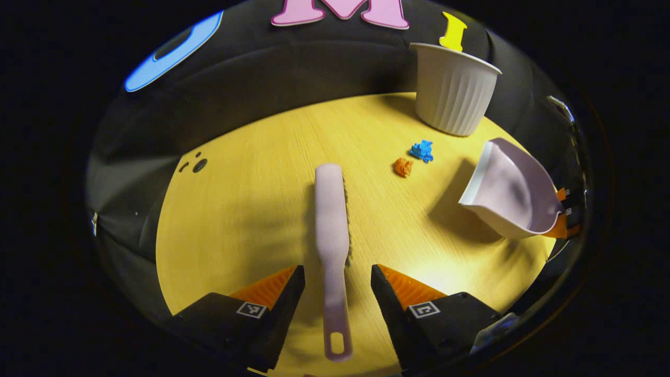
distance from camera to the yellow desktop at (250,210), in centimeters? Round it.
Roughly 23 cm from the viewpoint.
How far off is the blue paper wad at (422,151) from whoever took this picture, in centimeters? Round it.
I'd estimate 25 cm.
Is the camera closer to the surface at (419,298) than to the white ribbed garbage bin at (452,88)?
yes
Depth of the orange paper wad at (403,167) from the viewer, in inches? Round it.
The camera is 9 in from the orange paper wad at (403,167).
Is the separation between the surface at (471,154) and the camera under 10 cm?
no
